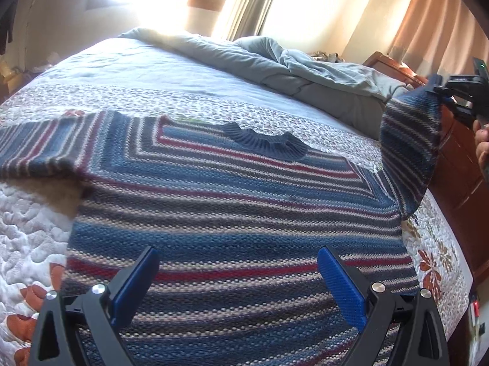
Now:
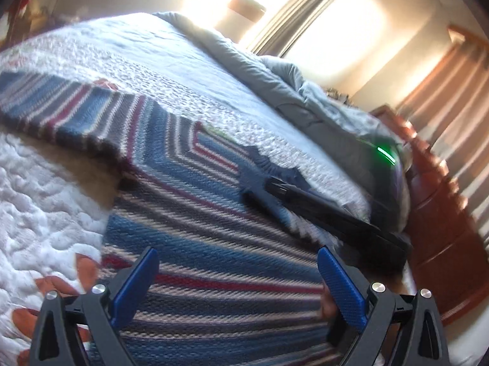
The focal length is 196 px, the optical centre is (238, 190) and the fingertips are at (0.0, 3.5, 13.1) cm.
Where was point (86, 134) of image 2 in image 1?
[48, 159]
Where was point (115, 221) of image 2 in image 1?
[76, 227]
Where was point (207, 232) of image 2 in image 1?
[167, 220]
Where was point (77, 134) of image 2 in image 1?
[42, 162]
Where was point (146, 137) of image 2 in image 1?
[105, 145]
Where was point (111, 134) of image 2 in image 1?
[71, 153]
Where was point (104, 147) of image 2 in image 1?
[61, 165]
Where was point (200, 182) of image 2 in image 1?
[162, 171]
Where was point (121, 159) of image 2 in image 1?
[76, 171]
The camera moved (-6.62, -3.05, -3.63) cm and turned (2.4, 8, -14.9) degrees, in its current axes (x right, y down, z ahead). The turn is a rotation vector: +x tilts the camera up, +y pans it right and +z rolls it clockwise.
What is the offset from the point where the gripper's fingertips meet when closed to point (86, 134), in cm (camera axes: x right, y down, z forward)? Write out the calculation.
In image 1: (48, 159)
Lens distortion: too large to triangulate
Estimated depth: about 16.1 cm
Right of the camera: about -16.9 cm
Down from the camera: about -6.3 cm
From the fingertips = (right, down, depth) - fingertips = (-16.9, -6.3, 16.1) - (0.0, 3.5, 13.1) = (-16.9, -9.8, 3.0) cm
Would closing now pinch that exact spot? no
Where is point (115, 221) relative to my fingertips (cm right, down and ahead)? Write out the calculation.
In image 1: (76, 227)
Lens distortion: too large to triangulate
Estimated depth: about 14.9 cm
Right of the camera: about -11.1 cm
Down from the camera: about 2.8 cm
From the fingertips = (right, down, depth) - fingertips = (-11.1, 2.8, 14.9) - (0.0, 3.5, 13.1) = (-11.1, -0.7, 1.8) cm
Would closing now pinch that exact spot? no
